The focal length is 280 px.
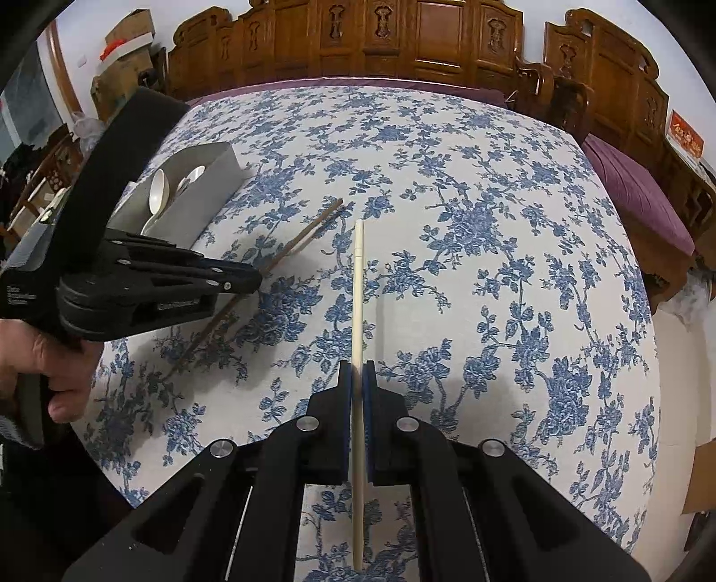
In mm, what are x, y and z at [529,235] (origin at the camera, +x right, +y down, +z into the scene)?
(173, -67, 231)

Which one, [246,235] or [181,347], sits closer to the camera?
[181,347]

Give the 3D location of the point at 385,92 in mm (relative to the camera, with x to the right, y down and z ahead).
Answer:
(62, -456, 470)

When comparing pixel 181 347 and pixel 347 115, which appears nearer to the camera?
pixel 181 347

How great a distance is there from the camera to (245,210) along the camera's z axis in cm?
27.4

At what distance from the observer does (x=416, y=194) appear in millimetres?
266

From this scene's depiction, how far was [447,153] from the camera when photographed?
31.2 cm

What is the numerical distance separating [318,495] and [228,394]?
0.305 ft

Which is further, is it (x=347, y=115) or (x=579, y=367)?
(x=347, y=115)

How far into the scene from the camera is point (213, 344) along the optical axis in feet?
0.635

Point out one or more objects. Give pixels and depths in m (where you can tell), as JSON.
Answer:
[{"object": "purple-cushioned bench", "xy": [644, 193]}, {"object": "cream chopstick", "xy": [358, 287], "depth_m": 0.144}, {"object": "grey tray", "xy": [210, 187], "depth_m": 0.253}]

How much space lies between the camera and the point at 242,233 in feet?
0.829

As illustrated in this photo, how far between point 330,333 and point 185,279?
10.6cm

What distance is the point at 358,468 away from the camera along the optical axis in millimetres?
110

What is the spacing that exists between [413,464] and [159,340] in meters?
0.231

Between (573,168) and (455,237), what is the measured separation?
326 mm

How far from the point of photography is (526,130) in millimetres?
372

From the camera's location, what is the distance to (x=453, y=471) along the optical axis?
58 mm
